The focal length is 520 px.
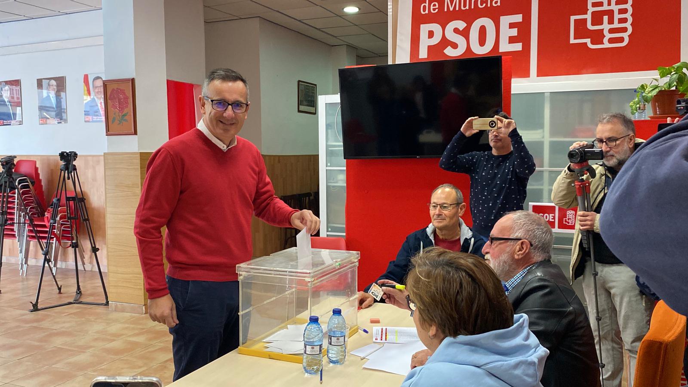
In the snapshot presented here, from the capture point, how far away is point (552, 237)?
194 cm

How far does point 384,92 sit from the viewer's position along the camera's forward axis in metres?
3.80

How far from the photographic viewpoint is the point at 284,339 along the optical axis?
2.02 meters

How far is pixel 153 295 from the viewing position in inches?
82.4

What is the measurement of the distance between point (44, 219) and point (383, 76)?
5011 mm

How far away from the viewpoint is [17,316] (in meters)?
5.02

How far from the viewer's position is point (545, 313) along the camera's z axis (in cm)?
164

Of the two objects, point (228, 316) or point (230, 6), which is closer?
point (228, 316)

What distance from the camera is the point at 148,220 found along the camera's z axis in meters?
2.12

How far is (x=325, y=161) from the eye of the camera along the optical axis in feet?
16.1

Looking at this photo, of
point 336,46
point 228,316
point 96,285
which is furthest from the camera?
point 336,46

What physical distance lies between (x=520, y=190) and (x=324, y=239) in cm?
144

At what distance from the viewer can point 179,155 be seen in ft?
7.14

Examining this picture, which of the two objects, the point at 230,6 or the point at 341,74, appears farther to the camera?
the point at 230,6

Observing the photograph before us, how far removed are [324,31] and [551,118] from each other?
4.63 meters

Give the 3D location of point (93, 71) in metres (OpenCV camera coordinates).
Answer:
(-3.29, -1.61, 6.86)

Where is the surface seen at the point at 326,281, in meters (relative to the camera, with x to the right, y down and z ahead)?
(-0.07, 0.35, 2.09)

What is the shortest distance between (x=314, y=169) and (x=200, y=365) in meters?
6.48

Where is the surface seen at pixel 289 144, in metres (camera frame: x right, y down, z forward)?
(-0.83, -0.74, 7.86)

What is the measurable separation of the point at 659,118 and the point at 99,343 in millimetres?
4494

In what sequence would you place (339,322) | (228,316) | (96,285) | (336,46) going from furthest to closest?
(336,46) → (96,285) → (228,316) → (339,322)

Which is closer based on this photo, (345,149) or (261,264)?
(261,264)

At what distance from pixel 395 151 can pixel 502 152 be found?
34.5 inches
